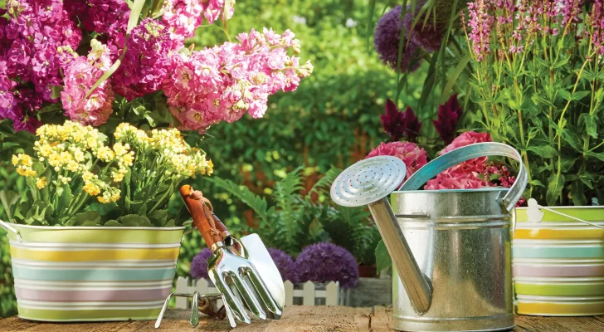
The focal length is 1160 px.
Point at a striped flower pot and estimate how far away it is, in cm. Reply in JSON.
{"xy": [92, 272], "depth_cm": 176.8}
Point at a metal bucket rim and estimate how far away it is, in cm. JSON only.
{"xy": [94, 227], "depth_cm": 176.3}
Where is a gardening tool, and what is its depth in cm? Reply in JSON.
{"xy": [231, 265], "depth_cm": 174.9}
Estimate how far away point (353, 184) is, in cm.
158.6
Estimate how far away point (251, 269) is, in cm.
175.9
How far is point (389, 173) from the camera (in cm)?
157.3
